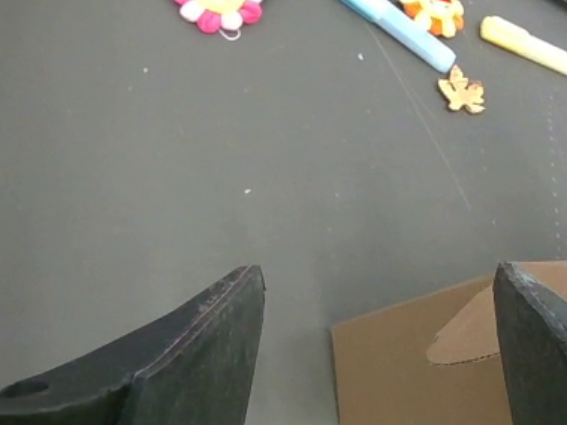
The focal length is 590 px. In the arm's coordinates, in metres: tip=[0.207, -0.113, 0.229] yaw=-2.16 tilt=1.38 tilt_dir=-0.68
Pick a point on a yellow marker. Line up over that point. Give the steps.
Yellow marker: pixel (500, 30)
Going straight down, the gripper lands at: (216, 404)
Offset right in the picture ≈ 0.212 m
Offset up in the picture ≈ 0.341 m
Picture right, in the arm's axes = (cos(yaw), sin(yaw)) = (cos(-2.16), sin(-2.16)) = (-0.556, -0.831)
Picture up, in the arm's axes = (-sin(yaw), cos(yaw)) = (0.831, -0.556)
Move = offset right × picture right + offset up × picture up = 0.212 × (-0.556, -0.831) + 0.341 × (0.831, -0.556) = (0.165, -0.366) m
Target = tip + move = (0.207, -0.113) + (0.165, -0.366) = (0.372, -0.479) m
Distance to move = √(0.165² + (-0.366)²) = 0.401 m
Already lined up (within 0.02 m)? 0.401 ≥ 0.02, so no
